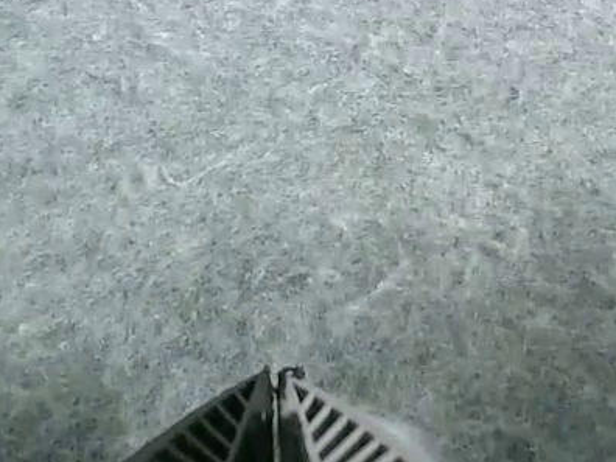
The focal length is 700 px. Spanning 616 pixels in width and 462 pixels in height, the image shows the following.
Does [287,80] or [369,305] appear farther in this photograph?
[287,80]

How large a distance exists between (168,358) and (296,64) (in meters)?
0.113

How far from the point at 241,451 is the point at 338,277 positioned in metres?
0.093

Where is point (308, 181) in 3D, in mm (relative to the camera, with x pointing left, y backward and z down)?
(0, -215, -15)

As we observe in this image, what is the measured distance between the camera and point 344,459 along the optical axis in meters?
0.099

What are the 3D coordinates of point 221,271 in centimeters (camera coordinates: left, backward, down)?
(2.4, -19.3, 1.1)

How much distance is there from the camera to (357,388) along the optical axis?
7.08 inches

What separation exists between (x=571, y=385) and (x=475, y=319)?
0.031 m

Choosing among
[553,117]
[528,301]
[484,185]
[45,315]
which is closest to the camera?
[45,315]

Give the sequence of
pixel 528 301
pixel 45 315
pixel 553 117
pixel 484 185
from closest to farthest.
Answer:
pixel 45 315, pixel 528 301, pixel 484 185, pixel 553 117

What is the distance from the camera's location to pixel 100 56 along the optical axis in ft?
0.757

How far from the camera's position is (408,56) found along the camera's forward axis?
0.251 metres

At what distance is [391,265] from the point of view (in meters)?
0.202

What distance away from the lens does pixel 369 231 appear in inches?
8.17

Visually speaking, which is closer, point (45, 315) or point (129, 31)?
point (45, 315)

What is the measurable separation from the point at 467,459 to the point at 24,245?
13.0 cm

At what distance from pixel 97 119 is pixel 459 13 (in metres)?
0.139

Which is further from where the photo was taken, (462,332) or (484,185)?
(484,185)

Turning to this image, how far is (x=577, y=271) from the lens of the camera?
21.0 centimetres

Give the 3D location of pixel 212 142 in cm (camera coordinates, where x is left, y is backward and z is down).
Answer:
(2.9, -21.8, -2.7)

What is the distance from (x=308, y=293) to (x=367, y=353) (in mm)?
24

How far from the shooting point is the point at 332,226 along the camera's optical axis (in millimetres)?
206

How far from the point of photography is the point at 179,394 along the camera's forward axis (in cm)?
17.3
